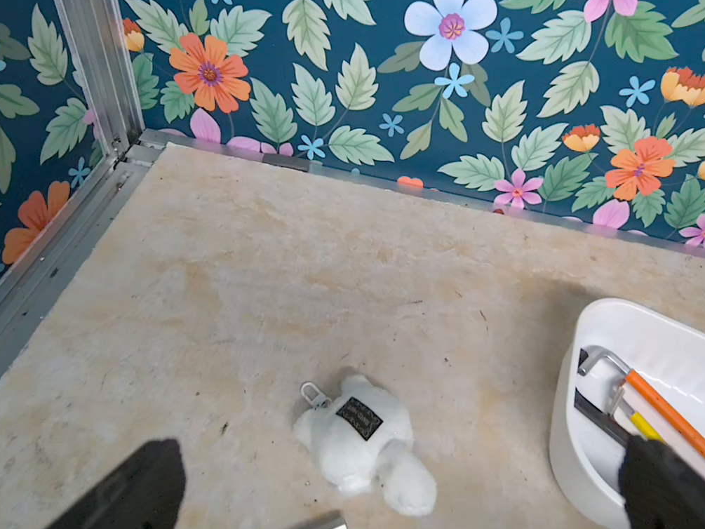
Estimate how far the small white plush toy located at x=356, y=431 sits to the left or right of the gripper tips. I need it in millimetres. left by 38 mm
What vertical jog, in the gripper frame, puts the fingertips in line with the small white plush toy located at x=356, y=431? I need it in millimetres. down by 188 mm
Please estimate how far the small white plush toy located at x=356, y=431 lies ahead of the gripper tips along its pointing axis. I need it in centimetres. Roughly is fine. approx. 15 cm
